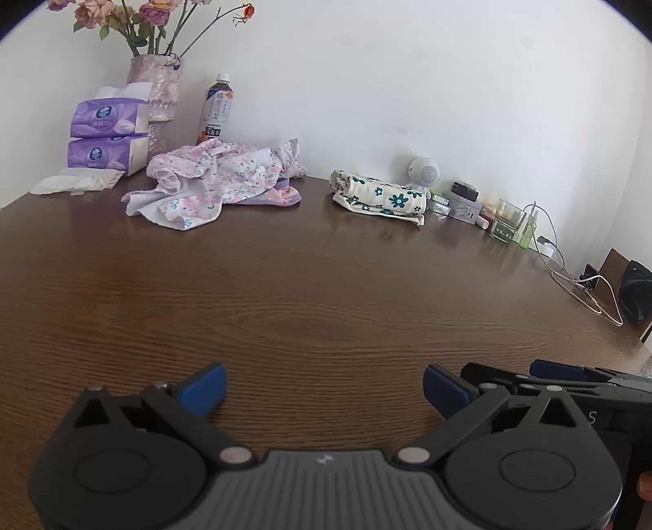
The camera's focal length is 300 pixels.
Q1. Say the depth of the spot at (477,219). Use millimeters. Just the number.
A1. 793

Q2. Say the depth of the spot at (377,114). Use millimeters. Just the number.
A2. 656

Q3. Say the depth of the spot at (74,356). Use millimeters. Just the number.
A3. 131

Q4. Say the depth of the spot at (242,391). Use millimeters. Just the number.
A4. 154

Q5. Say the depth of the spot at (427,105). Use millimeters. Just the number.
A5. 657

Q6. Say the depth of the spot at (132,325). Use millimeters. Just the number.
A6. 167

